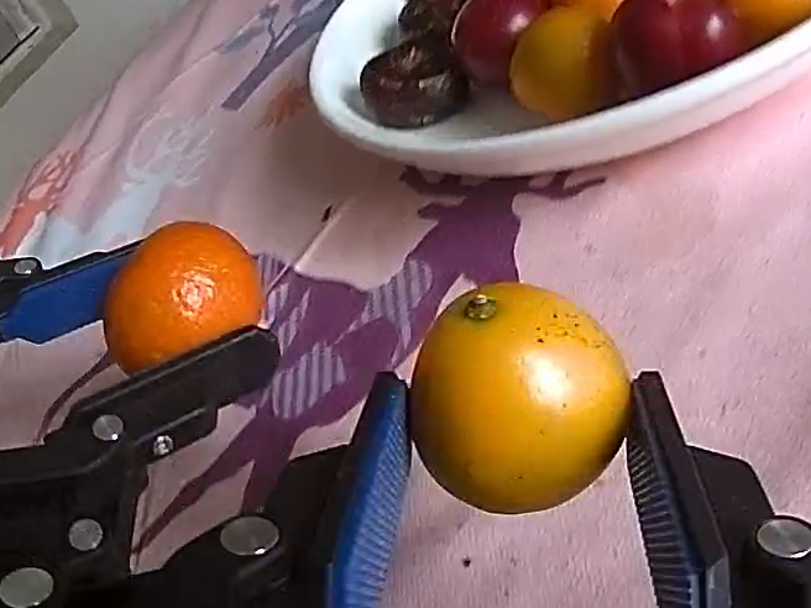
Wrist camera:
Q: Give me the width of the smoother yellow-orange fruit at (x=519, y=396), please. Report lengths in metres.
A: 0.034 m, roughly.
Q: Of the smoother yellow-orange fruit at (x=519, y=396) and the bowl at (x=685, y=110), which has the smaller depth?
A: Pretty sure it's the smoother yellow-orange fruit.
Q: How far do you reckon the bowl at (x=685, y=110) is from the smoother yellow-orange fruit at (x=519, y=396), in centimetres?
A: About 11.5 cm.
